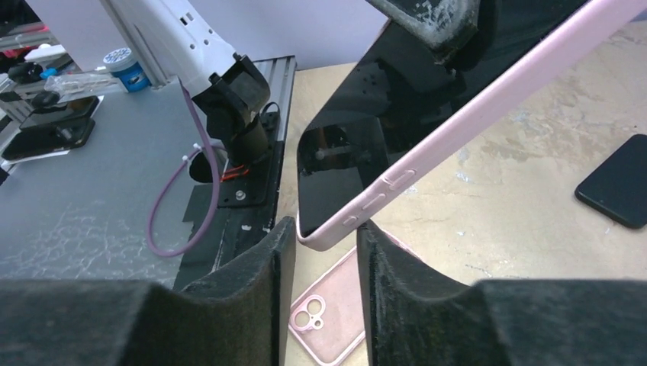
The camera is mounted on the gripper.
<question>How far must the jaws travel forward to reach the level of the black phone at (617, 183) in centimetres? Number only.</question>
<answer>15.8</answer>
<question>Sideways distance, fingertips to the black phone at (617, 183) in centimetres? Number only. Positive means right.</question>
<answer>33.3</answer>
